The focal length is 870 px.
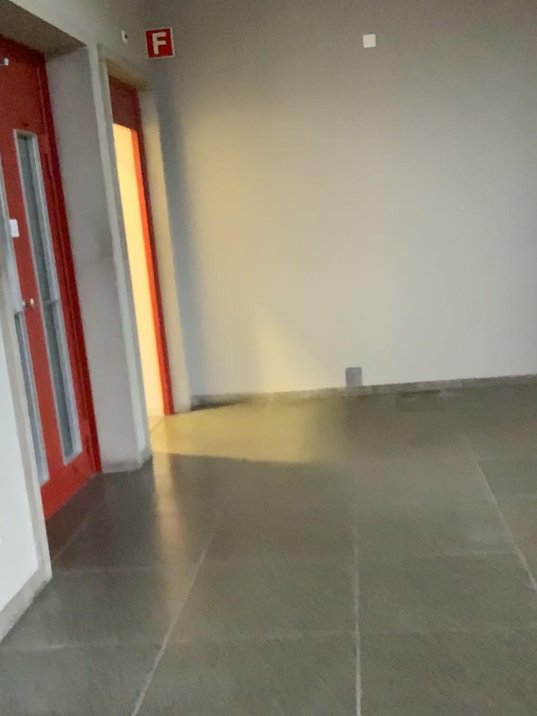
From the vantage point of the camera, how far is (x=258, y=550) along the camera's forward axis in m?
3.85

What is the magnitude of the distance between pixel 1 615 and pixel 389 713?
1528mm

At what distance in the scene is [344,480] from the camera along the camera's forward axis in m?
4.72

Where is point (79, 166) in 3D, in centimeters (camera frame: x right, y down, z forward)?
(-107, -108, 510)

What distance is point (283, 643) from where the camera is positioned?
9.77 feet

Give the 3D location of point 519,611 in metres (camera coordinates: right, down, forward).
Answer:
(0.90, 0.91, 3.05)

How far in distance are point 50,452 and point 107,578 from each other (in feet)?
3.49

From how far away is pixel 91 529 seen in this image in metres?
4.26

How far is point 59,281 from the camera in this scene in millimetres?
4817

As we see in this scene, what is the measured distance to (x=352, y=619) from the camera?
312 cm

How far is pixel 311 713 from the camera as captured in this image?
2545 millimetres

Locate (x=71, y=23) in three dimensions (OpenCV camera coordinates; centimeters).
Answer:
(-101, -172, 467)

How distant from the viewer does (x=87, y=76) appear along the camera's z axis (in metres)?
5.15

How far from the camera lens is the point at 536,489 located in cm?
431
